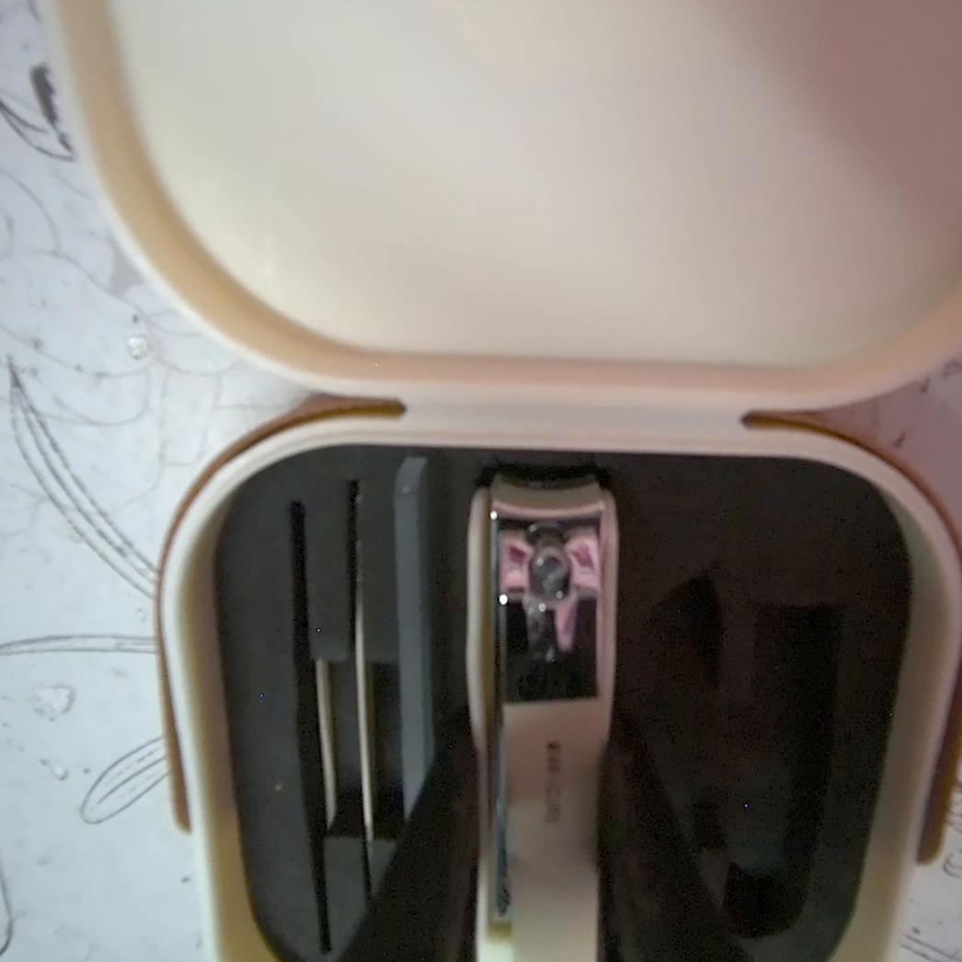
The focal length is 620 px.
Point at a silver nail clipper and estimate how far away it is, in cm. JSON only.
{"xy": [543, 531], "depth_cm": 8.1}
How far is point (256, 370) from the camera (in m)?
0.09
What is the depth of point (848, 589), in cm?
9.4
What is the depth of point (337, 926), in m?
0.10
